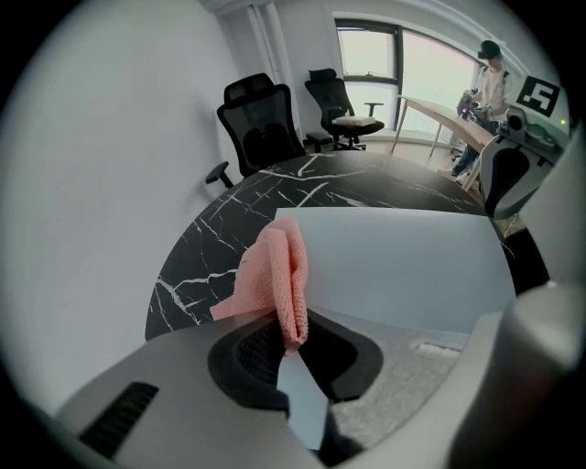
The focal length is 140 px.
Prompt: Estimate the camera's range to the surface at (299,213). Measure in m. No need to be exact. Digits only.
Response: 0.16

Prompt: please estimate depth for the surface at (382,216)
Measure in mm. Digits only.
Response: 137

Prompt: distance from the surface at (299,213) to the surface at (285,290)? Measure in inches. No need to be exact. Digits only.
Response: 4

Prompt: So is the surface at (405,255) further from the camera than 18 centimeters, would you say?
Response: no

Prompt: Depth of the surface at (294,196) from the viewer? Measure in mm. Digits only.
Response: 271

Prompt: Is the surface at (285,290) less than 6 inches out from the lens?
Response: yes

